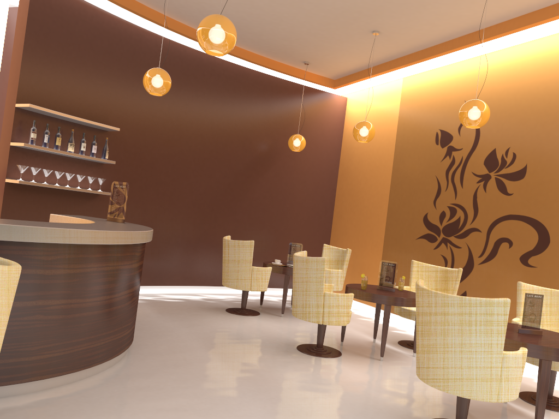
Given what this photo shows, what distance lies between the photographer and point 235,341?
5099 millimetres

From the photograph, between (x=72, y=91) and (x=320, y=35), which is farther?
(x=320, y=35)

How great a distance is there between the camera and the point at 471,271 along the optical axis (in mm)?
6295

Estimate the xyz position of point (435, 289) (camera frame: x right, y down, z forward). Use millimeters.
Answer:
(1980, 1016, 6149)

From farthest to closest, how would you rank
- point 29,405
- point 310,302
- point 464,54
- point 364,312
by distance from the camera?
point 364,312, point 464,54, point 310,302, point 29,405

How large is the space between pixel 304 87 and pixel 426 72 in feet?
7.37

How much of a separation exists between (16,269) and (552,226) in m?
5.36

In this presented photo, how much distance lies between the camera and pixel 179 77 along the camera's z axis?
738 cm

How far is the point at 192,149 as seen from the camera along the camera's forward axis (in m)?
7.61

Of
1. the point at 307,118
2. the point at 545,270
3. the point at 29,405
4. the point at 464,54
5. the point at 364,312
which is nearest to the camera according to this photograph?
the point at 29,405

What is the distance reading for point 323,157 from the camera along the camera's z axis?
29.7ft

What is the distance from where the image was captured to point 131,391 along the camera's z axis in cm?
341

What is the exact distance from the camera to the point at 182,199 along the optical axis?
7552mm

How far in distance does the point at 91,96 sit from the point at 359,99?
4714 millimetres

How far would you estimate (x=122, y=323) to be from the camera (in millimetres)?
3875

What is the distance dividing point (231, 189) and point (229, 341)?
3.49m

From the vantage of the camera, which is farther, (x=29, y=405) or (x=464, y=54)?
(x=464, y=54)

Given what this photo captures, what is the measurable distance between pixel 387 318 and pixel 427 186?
281 cm

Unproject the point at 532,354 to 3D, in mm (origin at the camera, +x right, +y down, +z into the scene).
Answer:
(1772, 1019, 3390)

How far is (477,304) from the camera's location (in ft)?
9.88

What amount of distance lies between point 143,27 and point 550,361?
21.4ft

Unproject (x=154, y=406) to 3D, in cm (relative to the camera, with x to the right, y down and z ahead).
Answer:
(-83, 131, 320)

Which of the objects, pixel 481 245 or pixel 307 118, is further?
pixel 307 118
